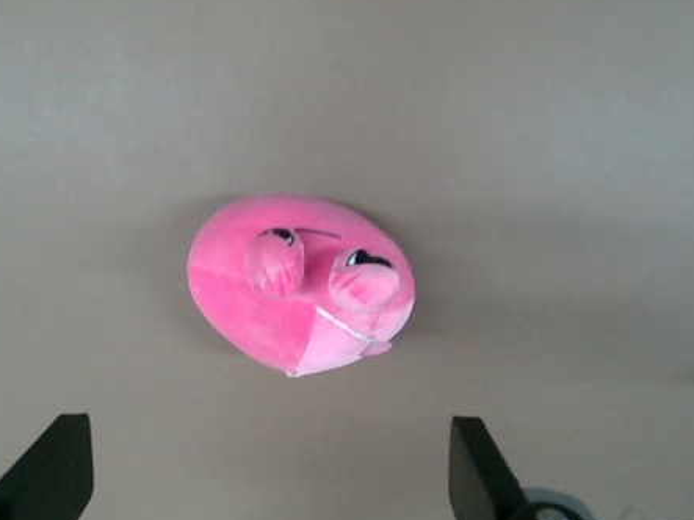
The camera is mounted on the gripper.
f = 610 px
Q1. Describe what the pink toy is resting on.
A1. The pink toy is on a plain greyish-beige surface.

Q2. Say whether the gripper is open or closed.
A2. The gripper is open, with its two jaws wide apart.

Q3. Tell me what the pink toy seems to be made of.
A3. Soft plush fabric

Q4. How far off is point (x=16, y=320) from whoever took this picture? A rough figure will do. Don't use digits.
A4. fifty-six centimetres

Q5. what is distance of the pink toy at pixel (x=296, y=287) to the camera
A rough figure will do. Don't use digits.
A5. forty-three centimetres

